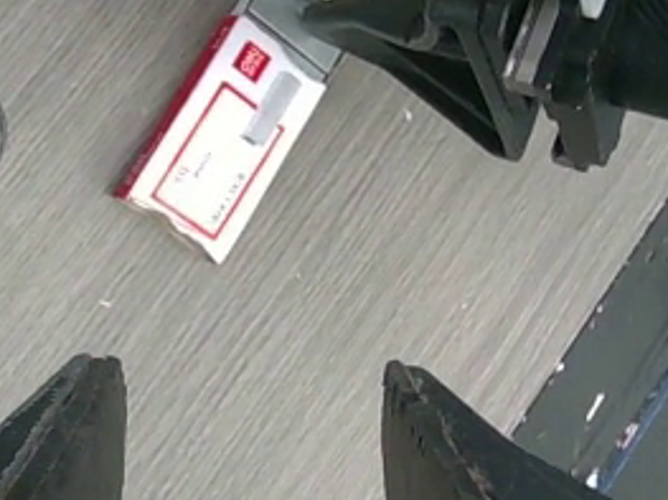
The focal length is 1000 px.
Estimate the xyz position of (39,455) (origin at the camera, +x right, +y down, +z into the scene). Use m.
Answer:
(-0.030, 0.021, 0.101)

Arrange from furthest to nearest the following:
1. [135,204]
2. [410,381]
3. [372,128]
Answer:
[372,128] > [135,204] > [410,381]

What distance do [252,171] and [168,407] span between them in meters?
0.081

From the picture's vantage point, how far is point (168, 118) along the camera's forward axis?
30.0 centimetres

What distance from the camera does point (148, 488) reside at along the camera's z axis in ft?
1.057

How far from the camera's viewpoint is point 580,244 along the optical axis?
413 mm

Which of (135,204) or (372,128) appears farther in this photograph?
(372,128)

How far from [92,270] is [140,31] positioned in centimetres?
7.4

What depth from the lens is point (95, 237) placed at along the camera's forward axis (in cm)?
30.0

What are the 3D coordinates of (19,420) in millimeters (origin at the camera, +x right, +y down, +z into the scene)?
(-37, 20, 113)

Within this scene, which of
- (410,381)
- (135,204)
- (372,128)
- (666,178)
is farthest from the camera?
(666,178)

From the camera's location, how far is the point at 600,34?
0.702ft

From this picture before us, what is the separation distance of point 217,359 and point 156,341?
0.023 meters

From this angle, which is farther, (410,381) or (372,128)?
(372,128)

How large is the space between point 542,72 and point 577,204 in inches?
8.16

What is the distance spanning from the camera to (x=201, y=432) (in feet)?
1.083

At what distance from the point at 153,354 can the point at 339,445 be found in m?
0.083

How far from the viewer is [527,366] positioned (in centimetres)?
40.6

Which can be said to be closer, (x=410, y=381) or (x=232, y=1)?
(x=410, y=381)

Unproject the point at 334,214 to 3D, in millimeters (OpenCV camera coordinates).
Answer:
(-1, -12, 346)

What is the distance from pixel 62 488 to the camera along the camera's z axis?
9.9 cm

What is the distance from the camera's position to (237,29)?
0.305 metres

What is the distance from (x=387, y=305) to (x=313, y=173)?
0.192ft
